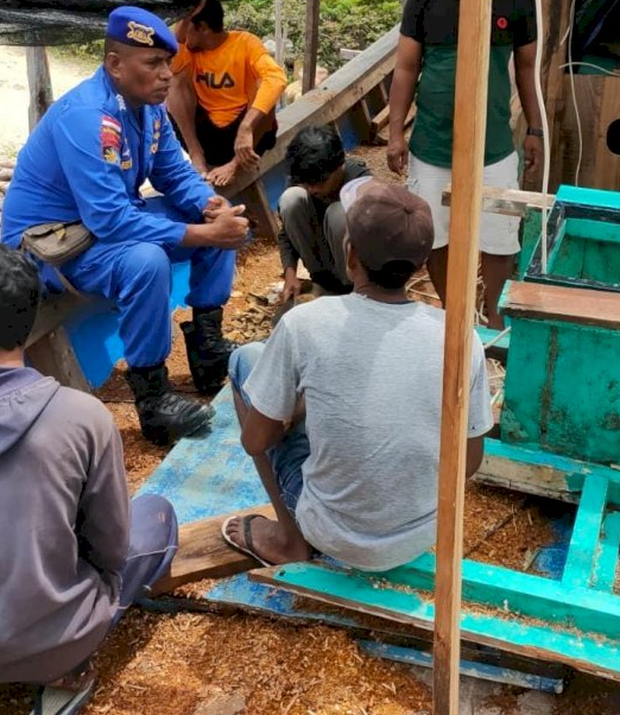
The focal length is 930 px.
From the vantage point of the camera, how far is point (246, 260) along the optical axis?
5.83 metres

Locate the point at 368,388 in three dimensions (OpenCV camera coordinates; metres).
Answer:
(0.14, 0.08, 2.28)

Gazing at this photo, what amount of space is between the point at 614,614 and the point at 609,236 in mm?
1651

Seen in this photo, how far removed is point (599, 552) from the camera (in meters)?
2.79

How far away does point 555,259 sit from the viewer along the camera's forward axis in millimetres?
3556

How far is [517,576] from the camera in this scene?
8.43ft

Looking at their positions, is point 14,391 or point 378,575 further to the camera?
point 378,575

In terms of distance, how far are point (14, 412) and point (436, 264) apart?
288cm

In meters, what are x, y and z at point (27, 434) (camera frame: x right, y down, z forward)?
(-0.64, 0.17, 2.12)

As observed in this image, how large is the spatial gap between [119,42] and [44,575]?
2229mm

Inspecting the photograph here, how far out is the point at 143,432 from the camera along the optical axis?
386 cm

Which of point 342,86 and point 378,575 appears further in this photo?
point 342,86

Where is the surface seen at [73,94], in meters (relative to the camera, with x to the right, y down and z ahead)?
(-0.90, -1.00, 3.62)

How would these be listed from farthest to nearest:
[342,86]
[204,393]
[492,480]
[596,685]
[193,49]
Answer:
[342,86]
[193,49]
[204,393]
[492,480]
[596,685]

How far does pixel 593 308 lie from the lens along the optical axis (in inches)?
113

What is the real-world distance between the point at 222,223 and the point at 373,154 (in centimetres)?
401

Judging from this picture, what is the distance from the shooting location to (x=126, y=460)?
3723 mm

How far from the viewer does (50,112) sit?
363 centimetres

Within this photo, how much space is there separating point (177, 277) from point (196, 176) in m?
0.90

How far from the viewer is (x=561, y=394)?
303 cm

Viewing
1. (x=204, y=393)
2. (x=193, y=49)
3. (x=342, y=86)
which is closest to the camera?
(x=204, y=393)

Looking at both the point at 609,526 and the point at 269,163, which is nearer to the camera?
the point at 609,526

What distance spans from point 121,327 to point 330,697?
5.87 feet
